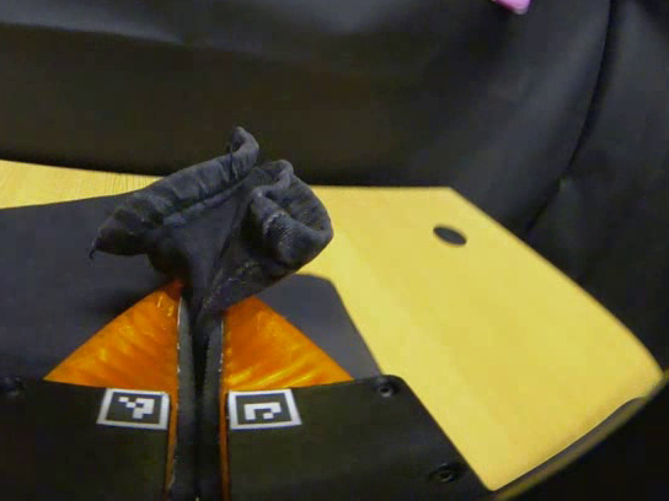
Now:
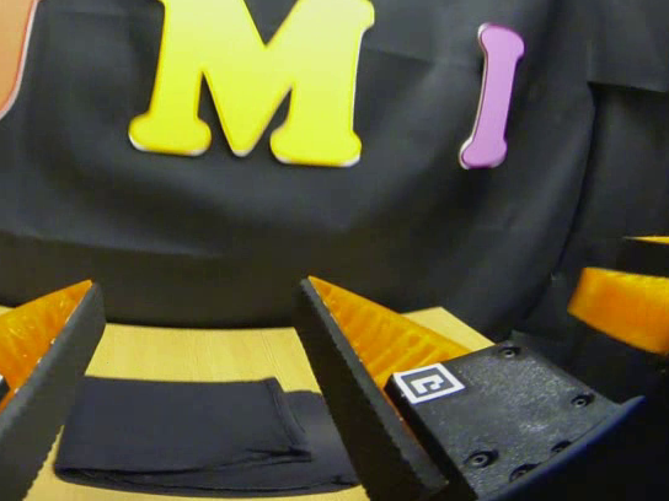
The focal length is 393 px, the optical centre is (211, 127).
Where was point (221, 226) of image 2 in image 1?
[183, 2]
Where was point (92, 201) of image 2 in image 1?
out of view
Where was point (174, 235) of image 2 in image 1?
[114, 11]
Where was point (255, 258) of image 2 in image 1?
[227, 59]
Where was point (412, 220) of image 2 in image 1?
[431, 49]
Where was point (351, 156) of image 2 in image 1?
out of view
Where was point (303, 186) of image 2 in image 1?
out of view
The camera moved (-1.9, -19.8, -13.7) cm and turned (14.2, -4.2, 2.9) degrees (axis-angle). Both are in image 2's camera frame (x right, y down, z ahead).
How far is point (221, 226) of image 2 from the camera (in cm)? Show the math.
In image 1: (183, 2)
Lens distortion: too large to triangulate
Depth by eye ≈ 52.5 cm
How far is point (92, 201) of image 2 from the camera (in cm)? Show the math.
In image 1: out of view, so can't triangulate
Depth by eye ≈ 50.1 cm
